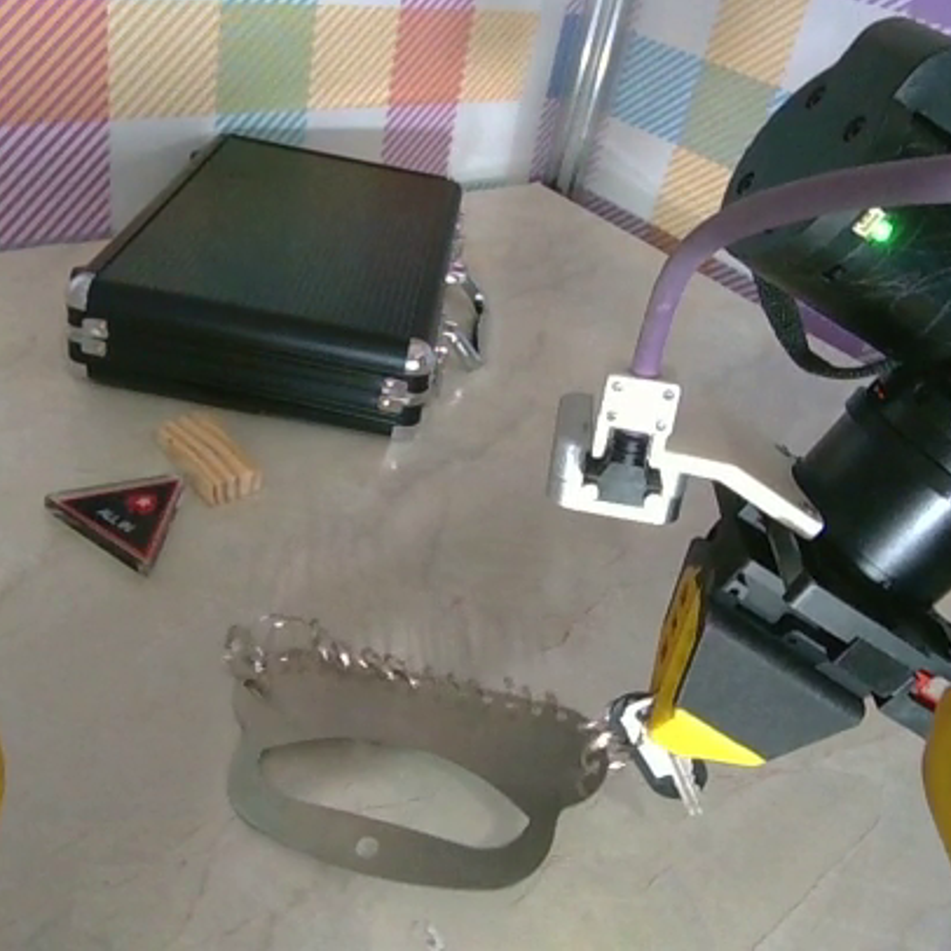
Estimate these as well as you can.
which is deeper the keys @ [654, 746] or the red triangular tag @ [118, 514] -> the red triangular tag
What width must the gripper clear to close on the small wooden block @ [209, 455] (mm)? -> 30 millimeters
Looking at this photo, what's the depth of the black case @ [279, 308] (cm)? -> 51.8 centimeters
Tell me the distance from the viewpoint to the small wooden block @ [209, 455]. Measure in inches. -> 18.9 inches
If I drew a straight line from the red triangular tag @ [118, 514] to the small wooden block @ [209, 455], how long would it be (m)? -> 0.058 meters
